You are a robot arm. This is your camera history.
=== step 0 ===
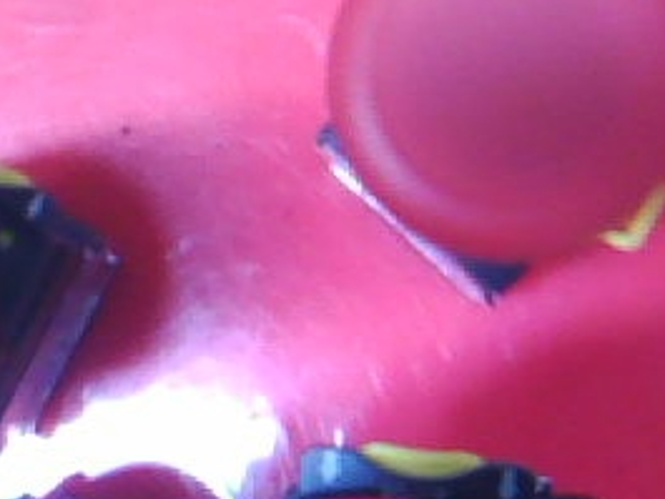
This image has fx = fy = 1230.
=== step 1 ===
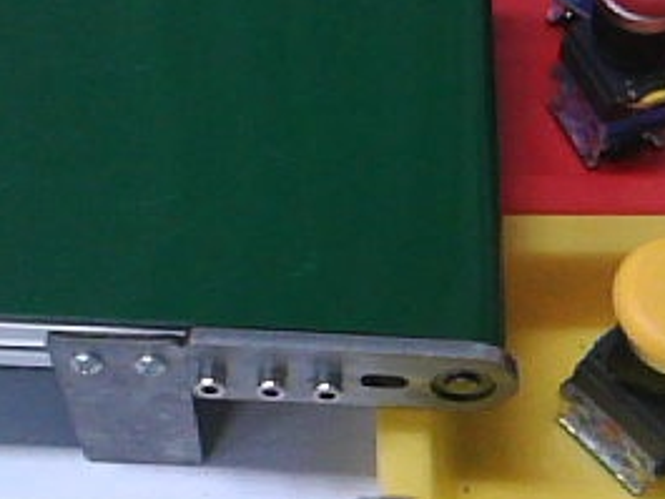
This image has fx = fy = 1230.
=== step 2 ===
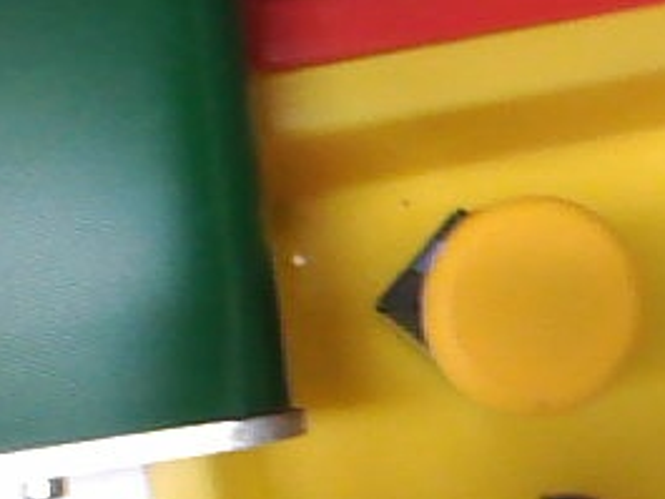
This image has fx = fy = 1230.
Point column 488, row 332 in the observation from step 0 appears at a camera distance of 19 centimetres.
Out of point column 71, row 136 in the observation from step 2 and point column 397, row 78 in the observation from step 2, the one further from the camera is point column 397, row 78 in the observation from step 2.
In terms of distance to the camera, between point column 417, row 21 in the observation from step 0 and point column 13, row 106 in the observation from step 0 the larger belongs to point column 13, row 106 in the observation from step 0.
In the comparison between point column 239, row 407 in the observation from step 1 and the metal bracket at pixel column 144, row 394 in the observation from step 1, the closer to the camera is the metal bracket at pixel column 144, row 394 in the observation from step 1.
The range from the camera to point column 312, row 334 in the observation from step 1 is 29 centimetres.
